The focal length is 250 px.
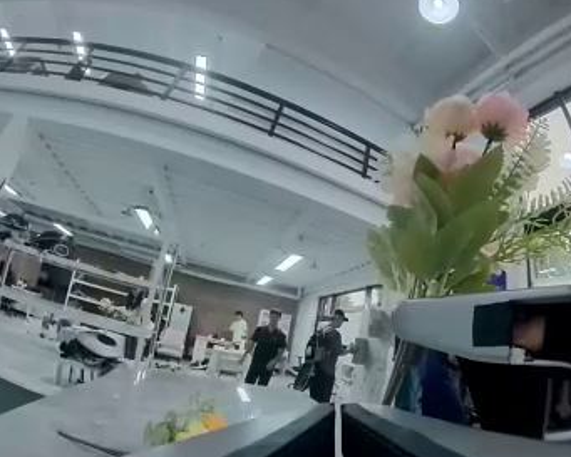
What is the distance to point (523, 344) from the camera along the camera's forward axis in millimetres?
64

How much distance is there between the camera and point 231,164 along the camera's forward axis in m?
2.56

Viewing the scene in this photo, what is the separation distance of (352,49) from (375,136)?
140.3 centimetres

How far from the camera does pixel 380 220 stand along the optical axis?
2.94 meters

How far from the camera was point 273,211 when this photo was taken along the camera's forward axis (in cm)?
349.6

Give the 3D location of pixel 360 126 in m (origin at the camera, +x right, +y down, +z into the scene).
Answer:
(1.045, -1.528, 3.569)

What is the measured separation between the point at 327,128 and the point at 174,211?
2775 millimetres

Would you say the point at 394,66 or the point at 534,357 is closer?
the point at 534,357

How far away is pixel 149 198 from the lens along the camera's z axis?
12.604 ft

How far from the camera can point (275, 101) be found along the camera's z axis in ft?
10.17

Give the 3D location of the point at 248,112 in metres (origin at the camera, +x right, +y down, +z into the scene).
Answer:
(-0.438, -1.312, 2.888)

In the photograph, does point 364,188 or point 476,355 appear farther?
point 364,188

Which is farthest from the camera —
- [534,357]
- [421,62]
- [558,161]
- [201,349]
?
[201,349]

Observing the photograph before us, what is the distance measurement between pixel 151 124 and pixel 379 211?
2623 mm

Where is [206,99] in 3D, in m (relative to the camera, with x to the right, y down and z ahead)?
(-0.919, -1.480, 2.865)

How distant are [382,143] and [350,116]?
0.61 meters

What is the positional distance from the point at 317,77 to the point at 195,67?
5.768ft

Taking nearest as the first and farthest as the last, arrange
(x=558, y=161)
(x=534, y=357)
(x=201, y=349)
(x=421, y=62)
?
(x=534, y=357), (x=558, y=161), (x=421, y=62), (x=201, y=349)

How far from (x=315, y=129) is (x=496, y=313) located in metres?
3.31

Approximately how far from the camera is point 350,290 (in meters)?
4.71

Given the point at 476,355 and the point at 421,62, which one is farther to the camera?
the point at 421,62

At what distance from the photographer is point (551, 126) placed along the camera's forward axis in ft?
7.39

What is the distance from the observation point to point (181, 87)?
2.75 m
